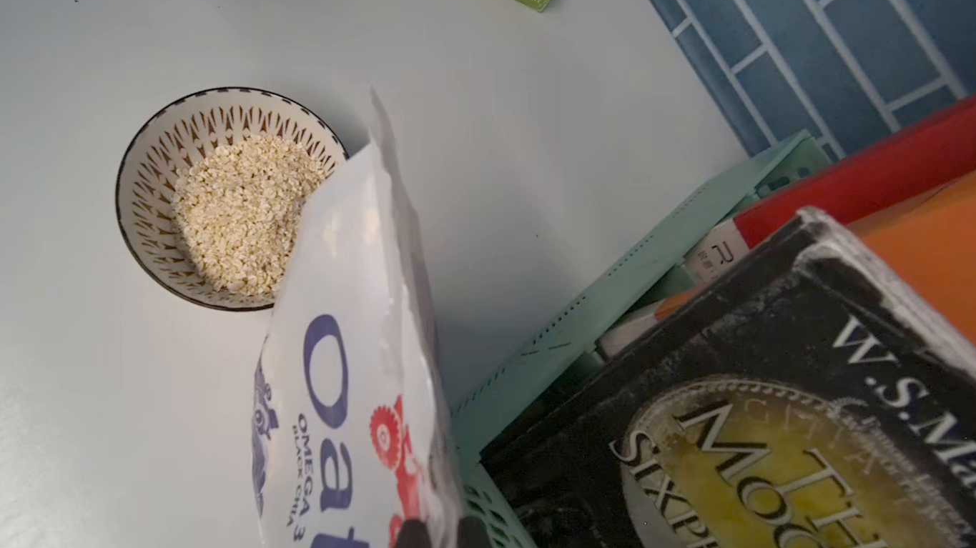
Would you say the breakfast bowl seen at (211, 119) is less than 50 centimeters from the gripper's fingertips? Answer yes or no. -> yes
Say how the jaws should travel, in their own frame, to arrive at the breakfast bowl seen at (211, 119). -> left by 12.5 centimeters, up by 3.4 centimeters, forward by 21.2 centimeters
